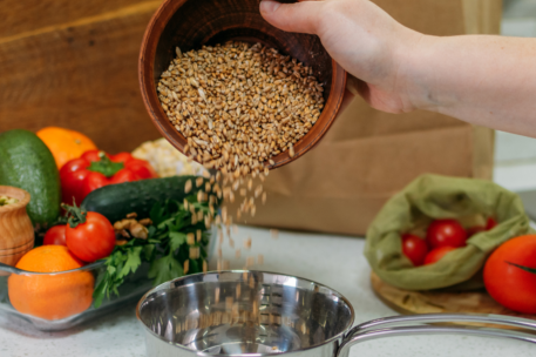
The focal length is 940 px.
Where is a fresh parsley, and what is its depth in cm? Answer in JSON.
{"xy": [157, 249], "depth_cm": 87.9}
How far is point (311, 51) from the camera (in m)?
0.846
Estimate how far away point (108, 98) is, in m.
1.155
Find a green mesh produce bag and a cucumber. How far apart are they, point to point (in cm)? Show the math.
Green mesh produce bag: at (442, 206), depth ≈ 98.7 cm
Cucumber: at (135, 196), depth ≈ 91.6 cm
Gap in the image plane ≈ 31.3 cm
Depth gap = 98.7 − 91.6 = 7.1 cm
Distance = √(gap in the image plane² + depth gap²) = √(31.3² + 7.1²) = 32.1 cm
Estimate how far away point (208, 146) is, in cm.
82.0
